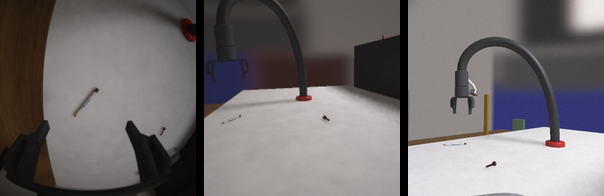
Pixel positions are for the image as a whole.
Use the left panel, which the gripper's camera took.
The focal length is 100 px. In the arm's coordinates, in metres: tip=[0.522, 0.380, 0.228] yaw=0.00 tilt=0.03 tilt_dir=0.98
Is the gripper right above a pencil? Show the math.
Pencil: at (86, 101)
Spot straight below the gripper: (86, 89)
Error right in the image: about 0.000 m
Error up in the image: about -0.030 m
Image right, in the arm's axes = (cos(yaw), sin(yaw)) = (cos(0.00), sin(0.00)) = (1.000, 0.000)
Image up, in the arm's axes = (-sin(yaw), cos(yaw)) = (0.000, 1.000)
Move = error right * image right + error up * image up = 0.000 * (1.000, 0.000) + (-0.030) * (0.000, 1.000) = (0.000, -0.030) m
New position = tip + move = (0.522, 0.380) + (0.000, -0.030) = (0.522, 0.350) m
Distance to move = sqrt(0.000^2 + (-0.030)^2) = 0.030 m
Lined up (within 0.02 m)? 0.030 >= 0.02, so no
